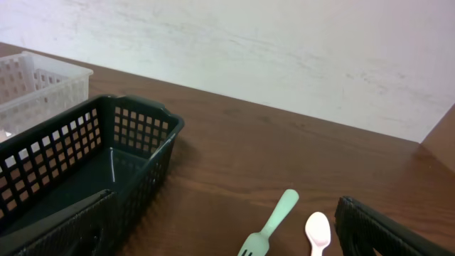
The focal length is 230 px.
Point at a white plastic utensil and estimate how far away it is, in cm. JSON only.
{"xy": [318, 226], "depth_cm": 30.8}
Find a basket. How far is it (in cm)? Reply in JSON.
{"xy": [45, 95], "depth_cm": 30.6}
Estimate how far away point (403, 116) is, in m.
0.608
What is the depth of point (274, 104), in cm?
62.2
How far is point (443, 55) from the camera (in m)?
0.529
